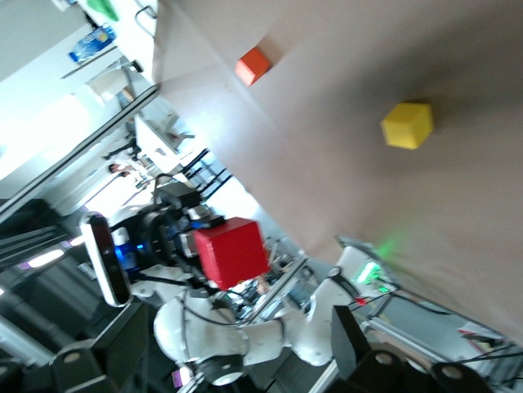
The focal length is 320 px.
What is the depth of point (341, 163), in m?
0.765
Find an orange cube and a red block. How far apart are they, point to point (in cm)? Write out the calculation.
Orange cube: at (251, 67), depth ≈ 67.4 cm
Red block: at (233, 257), depth ≈ 32.2 cm
Difference across the image ≈ 33.8 cm
Depth difference = 67.4 - 32.2 = 35.2 cm
Straight-line distance = sqrt(difference across the image^2 + depth difference^2) = sqrt(33.8^2 + 35.2^2) = 48.8 cm
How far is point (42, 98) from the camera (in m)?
2.744
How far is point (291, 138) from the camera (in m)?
0.864
